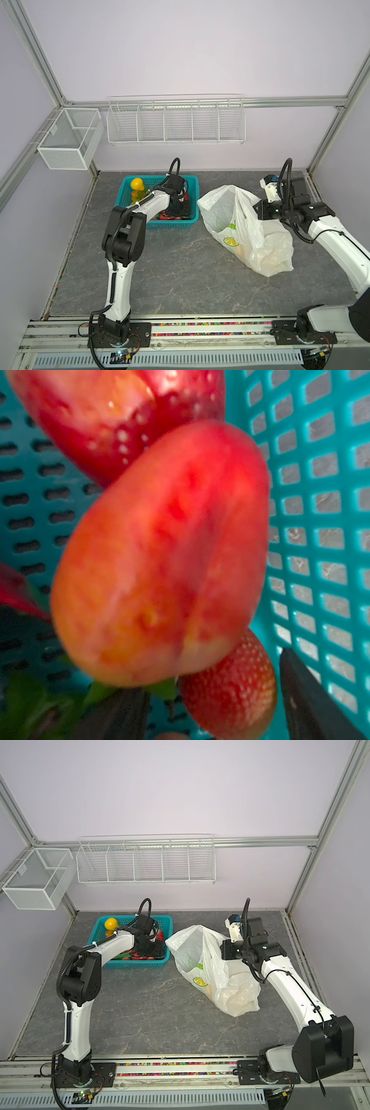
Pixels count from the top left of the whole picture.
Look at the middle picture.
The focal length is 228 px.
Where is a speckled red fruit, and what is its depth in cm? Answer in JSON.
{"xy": [111, 398], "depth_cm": 5.5}
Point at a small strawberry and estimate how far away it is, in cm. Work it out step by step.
Position in the image: (229, 688)
Edge pixels: (198, 723), (274, 669)
Size in the image = √((274 − 198)² + (723 − 669)²) = 93 px
Real size ≈ 3.2 cm
Distance from the camera = focal length × real size ÷ size in the image = 228 × 3.2 ÷ 93 = 7.8 cm
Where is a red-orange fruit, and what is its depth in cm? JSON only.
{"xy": [162, 552], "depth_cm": 4.9}
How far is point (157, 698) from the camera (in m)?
0.111
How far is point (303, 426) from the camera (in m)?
0.073
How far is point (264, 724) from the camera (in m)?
0.078
